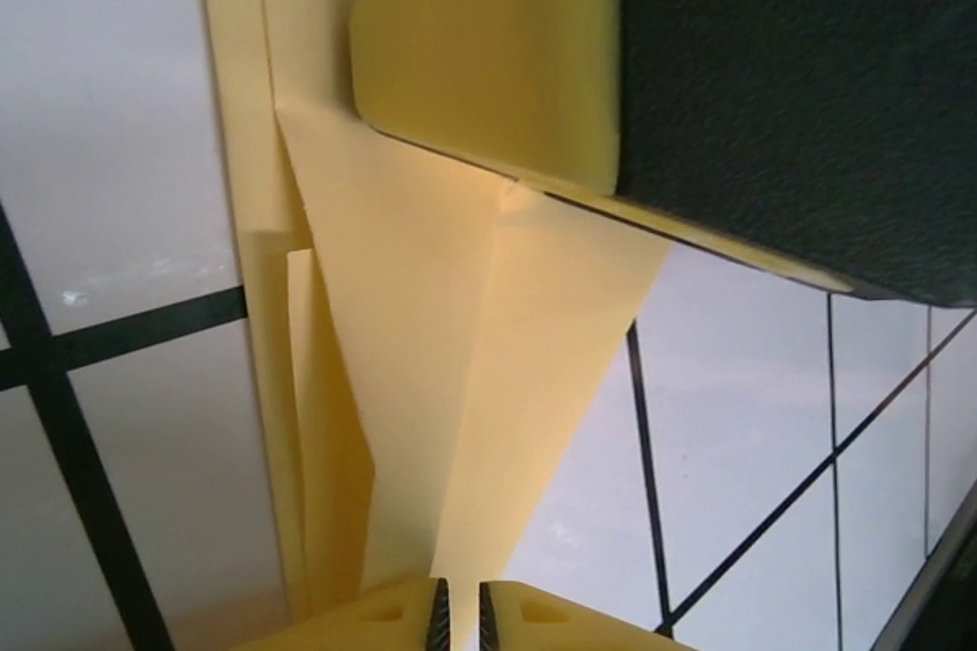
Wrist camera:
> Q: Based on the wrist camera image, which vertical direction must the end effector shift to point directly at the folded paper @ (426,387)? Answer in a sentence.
Move up in the image.
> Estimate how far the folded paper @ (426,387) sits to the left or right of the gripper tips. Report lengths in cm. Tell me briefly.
0.6 cm left, roughly.
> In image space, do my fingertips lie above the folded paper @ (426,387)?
No.
